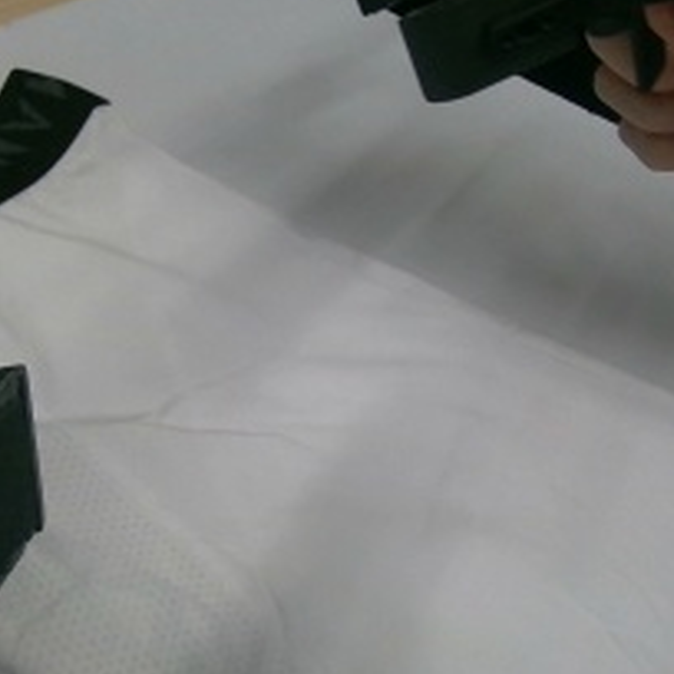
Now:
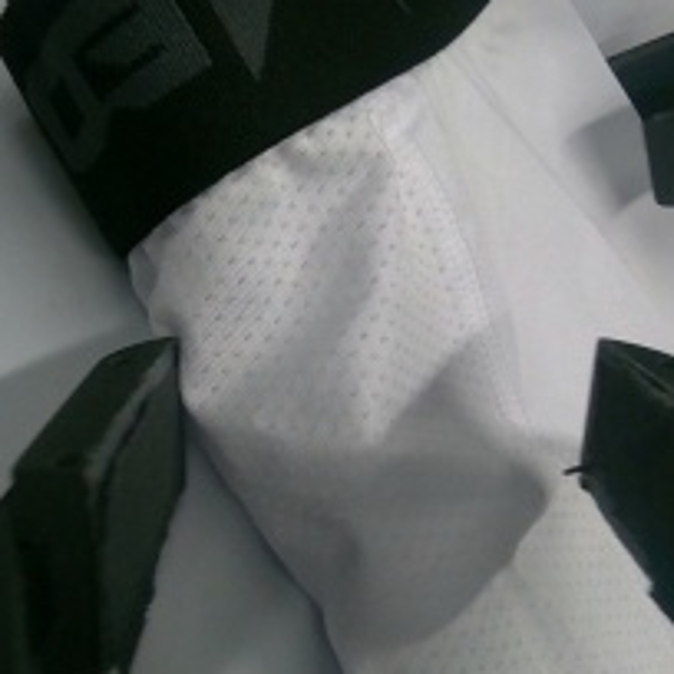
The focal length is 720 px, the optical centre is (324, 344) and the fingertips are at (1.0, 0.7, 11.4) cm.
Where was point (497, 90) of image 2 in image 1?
[61, 214]
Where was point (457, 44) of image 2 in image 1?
[4, 206]
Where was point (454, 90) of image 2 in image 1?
out of view
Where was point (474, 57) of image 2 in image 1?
[37, 202]
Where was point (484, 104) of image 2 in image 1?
[28, 231]
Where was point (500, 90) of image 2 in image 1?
[66, 213]
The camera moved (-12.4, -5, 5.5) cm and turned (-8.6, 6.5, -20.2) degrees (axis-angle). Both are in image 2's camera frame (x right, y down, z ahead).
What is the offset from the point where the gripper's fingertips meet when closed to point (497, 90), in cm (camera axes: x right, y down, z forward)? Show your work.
Same point in image 1: (61, 214)
Lens distortion: small
Without the rotation = (61, 214) rotated by (8.6, -6.5, 20.2) degrees = (38, -17)
Shift in x = 38 − 497 = -459 px
Pixels from centre = 38 − 324 = -286 px
Depth = (focal length × move right − pixels from centre × move ahead) / shift = (720 × (-12.4) − (-286) × 5.5) / (-459) = (-8928 − (-1573)) / (-459) = -7355 / (-459) = 16.0 cm
Right of the camera = (x − centre x) × depth / focal length = (497 − 324) × 16.0 / 720 = 3.8 cm
Down from the camera = (y − centre y) × depth / focal length = (90 − 344) × 16.0 / 720 = -5.6 cm
Offset = (right, down, depth) − fingertips = (3.8, -5.6, 16.0) − (1.0, 0.7, 11.4) = (2.8, -6.3, 4.6) cm
Would closing now pinch that exact spot? no
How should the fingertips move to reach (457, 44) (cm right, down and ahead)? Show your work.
Same point in image 1: (4, 206)
Lens distortion: small
Without the rotation = (4, 206) rotated by (8.6, -6.5, 20.2) degrees = (-22, -51)
Shift in x = -22 − 457 = -479 px
Pixels from centre = -22 − 324 = -346 px
Depth = (focal length × move right − pixels from centre × move ahead) / shift = (720 × (-12.4) − (-346) × 5.5) / (-479) = (-8928 − (-1903)) / (-479) = -7025 / (-479) = 14.7 cm
Right of the camera = (x − centre x) × depth / focal length = (457 − 324) × 14.7 / 720 = 2.7 cm
Down from the camera = (y − centre y) × depth / focal length = (44 − 344) × 14.7 / 720 = -6.1 cm
Offset = (right, down, depth) − fingertips = (2.7, -6.1, 14.7) − (1.0, 0.7, 11.4) = (1.7, -6.8, 3.3) cm
Would closing now pinch that exact spot? no
